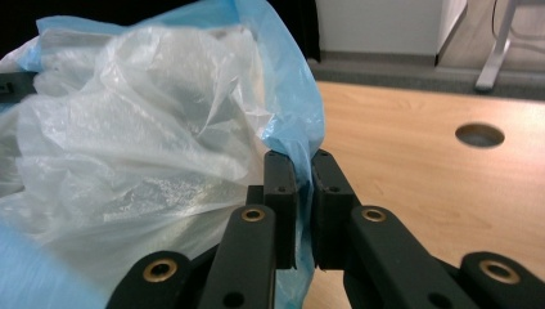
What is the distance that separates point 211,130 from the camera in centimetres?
16.1

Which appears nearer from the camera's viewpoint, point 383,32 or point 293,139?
point 293,139

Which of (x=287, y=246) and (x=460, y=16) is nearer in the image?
(x=287, y=246)

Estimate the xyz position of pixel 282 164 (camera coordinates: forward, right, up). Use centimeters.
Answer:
(9.3, 0.3, -0.3)

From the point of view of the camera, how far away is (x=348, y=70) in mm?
1774

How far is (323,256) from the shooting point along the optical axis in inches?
3.14

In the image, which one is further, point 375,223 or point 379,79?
point 379,79

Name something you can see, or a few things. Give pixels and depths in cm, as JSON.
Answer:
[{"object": "bag", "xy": [147, 129], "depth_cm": 16.9}]

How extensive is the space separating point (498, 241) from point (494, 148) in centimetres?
12.6

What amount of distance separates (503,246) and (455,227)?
0.037 meters

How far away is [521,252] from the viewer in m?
0.236

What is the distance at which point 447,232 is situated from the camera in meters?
0.264

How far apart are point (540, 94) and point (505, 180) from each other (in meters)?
1.379

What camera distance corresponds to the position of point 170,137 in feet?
0.545

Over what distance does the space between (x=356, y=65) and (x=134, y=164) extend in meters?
1.848

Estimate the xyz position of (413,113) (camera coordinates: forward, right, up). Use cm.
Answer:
(40.1, 20.4, 5.8)

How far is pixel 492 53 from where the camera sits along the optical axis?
4.848 feet

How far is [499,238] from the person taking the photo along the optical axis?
0.813 ft
